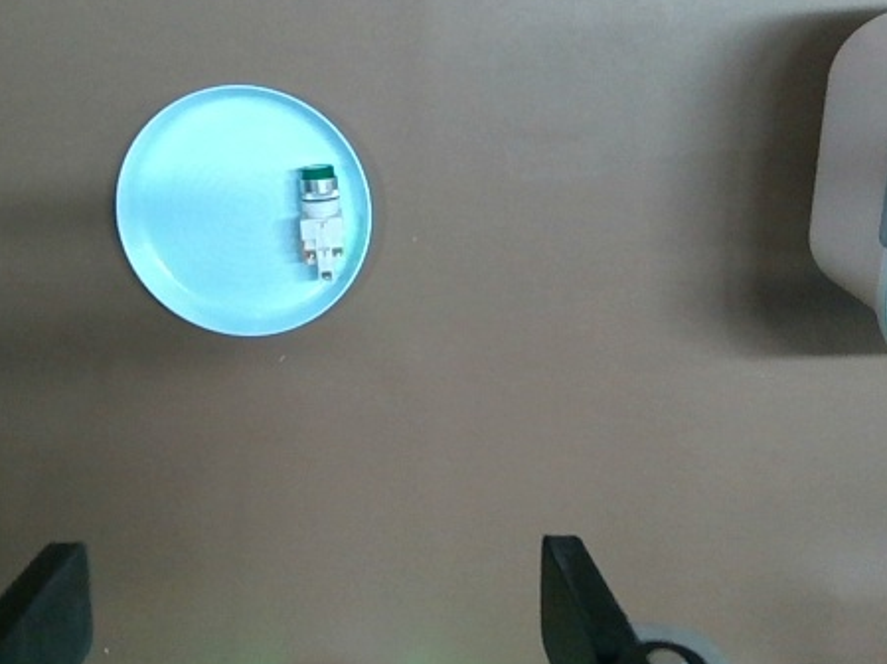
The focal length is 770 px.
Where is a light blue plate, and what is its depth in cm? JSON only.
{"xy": [210, 174], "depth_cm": 55.9}
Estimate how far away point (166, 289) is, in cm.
57.6
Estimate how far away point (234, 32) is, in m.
0.535
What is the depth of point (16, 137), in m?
0.556
